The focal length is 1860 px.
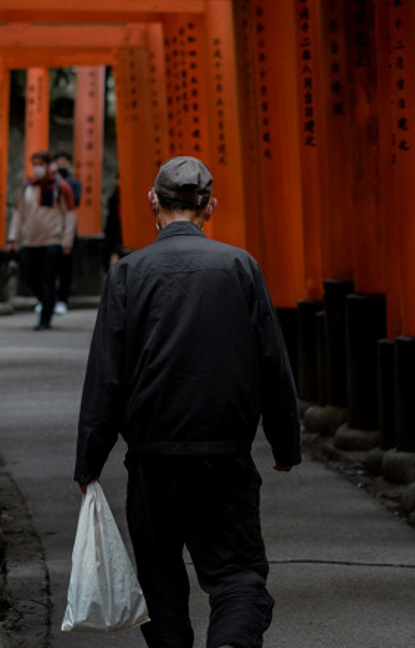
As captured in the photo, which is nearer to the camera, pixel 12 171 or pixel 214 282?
pixel 214 282

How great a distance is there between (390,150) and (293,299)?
12.3 ft

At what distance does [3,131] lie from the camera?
88.9 feet

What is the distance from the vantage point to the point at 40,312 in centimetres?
2108

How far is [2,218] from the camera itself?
27650mm

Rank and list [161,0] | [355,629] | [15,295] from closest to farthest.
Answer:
[355,629] → [161,0] → [15,295]

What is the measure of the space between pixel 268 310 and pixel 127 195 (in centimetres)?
2024

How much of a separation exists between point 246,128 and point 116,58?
35.2ft

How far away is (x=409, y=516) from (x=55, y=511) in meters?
1.79

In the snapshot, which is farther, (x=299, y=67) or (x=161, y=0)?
(x=161, y=0)

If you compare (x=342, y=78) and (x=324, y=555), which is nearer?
(x=324, y=555)

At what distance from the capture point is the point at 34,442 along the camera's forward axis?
469 inches

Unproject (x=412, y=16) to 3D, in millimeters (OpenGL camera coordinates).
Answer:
(1147, 1713, -10306)

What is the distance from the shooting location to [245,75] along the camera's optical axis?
51.1 feet

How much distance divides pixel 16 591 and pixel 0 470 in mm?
3279

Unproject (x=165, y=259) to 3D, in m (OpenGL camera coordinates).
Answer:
(-0.12, 0.18, -5.27)

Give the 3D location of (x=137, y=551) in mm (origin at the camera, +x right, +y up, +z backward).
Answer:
(-200, -650, -5380)

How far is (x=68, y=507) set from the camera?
962 cm

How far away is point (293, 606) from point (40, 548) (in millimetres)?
1835

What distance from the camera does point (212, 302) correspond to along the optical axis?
5220 millimetres

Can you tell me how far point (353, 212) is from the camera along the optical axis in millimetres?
11875

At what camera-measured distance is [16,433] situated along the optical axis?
12333 mm

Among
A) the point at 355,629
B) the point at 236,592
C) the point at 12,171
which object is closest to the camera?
the point at 236,592
